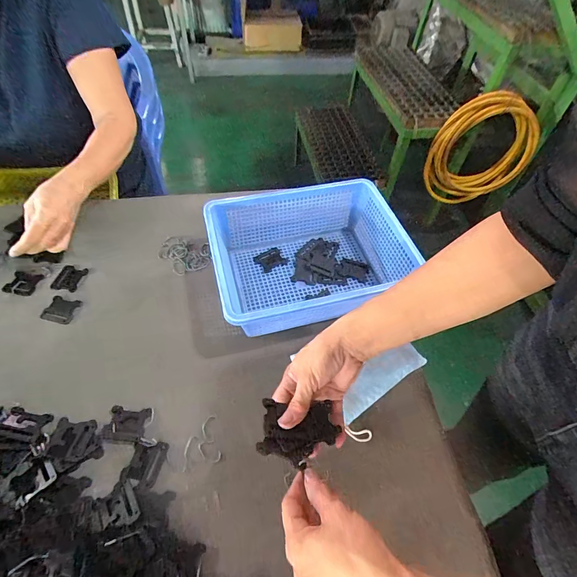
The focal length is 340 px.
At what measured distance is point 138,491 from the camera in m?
0.403

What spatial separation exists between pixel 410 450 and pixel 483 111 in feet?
3.846

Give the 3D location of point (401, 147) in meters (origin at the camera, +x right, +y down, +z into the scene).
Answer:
(0.414, -0.514, 1.240)

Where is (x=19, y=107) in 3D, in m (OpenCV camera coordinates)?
(-0.540, -0.364, 0.683)

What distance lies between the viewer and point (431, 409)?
1.579ft

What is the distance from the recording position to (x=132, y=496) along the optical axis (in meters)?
0.399

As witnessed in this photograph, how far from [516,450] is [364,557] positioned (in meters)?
0.419

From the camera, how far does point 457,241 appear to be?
13.43 inches

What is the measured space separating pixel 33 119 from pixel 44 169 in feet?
0.462

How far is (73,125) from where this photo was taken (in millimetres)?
746

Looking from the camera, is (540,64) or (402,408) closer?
(402,408)

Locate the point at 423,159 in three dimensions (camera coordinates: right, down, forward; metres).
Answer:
(0.540, -0.517, 1.365)

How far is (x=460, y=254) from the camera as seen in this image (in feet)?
1.077

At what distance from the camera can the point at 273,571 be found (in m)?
0.371

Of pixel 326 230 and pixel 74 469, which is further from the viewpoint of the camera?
pixel 326 230

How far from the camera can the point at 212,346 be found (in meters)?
0.525

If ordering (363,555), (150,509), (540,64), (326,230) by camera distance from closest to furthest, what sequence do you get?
(363,555) → (150,509) → (326,230) → (540,64)

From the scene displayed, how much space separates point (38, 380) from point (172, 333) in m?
0.193

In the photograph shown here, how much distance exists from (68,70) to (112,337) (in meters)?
0.510

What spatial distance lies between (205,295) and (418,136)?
3.558 ft

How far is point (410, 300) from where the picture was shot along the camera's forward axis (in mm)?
336

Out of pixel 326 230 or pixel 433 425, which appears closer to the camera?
pixel 433 425

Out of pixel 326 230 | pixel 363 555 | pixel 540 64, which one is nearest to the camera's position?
pixel 363 555
